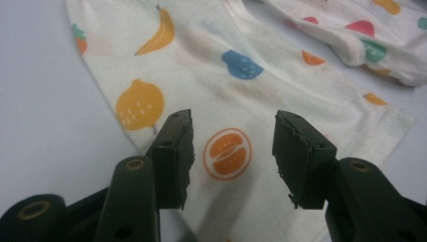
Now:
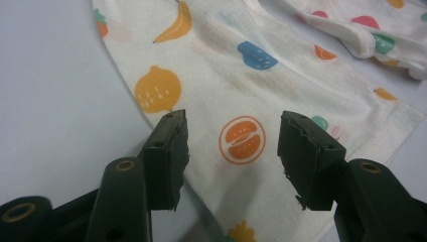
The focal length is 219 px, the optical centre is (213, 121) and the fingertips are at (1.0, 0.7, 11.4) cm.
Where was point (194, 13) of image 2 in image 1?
[177, 22]
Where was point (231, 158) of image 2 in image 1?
[215, 174]
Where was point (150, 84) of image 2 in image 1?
[132, 99]
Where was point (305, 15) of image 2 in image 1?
[295, 20]
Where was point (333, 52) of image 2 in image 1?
[322, 58]
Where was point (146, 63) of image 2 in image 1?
[128, 77]
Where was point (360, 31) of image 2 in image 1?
[349, 39]
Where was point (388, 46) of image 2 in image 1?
[379, 55]
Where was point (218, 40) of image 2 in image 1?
[201, 50]
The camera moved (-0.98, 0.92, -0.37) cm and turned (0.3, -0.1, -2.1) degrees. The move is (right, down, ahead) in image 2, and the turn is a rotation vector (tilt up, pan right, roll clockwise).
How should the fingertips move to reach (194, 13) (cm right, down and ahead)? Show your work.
Same point in image 1: (177, 22)
Lens distortion: small
Without the rotation = (177, 22) rotated by (-0.3, 0.1, 2.1) degrees = (181, 22)
Shift in x = 181 − 194 = -13 px
Pixels from centre = 181 − 213 = -32 px
Depth = (focal length × move right − pixels from centre × move ahead) ÷ shift = (219 × (-0.98) − (-32) × (-0.37)) ÷ (-13) = (-214.62 − 11.84) ÷ (-13) = -226.46 ÷ (-13) = 17.4 cm
Right of the camera = (x − centre x) × depth ÷ focal length = (194 − 213) × 17.4 ÷ 219 = -1.5 cm
Down from the camera = (y − centre y) × depth ÷ focal length = (13 − 121) × 17.4 ÷ 219 = -8.6 cm
Offset = (right, down, depth) − fingertips = (-1.5, -8.6, 17.4) − (1.0, 0.7, 11.4) = (-2.5, -9.3, 6.0) cm
Between the fingers? no
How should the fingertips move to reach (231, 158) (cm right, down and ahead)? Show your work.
Same point in image 1: (215, 174)
Lens distortion: small
Without the rotation = (215, 174) rotated by (-0.3, 0.1, 2.1) degrees = (213, 175)
Shift in x = 213 − 231 = -18 px
Pixels from centre = 213 − 213 = 0 px
Depth = (focal length × move right − pixels from centre × move ahead) ÷ shift = (219 × (-0.98) − 0 × (-0.37)) ÷ (-18) = (-214.62 − 0) ÷ (-18) = -214.62 ÷ (-18) = 11.9 cm
Right of the camera = (x − centre x) × depth ÷ focal length = (231 − 213) × 11.9 ÷ 219 = 1.0 cm
Down from the camera = (y − centre y) × depth ÷ focal length = (158 − 121) × 11.9 ÷ 219 = 2.0 cm
Offset = (right, down, depth) − fingertips = (1.0, 2.0, 11.9) − (1.0, 0.7, 11.4) = (0.0, 1.3, 0.5) cm
Between the fingers? maybe
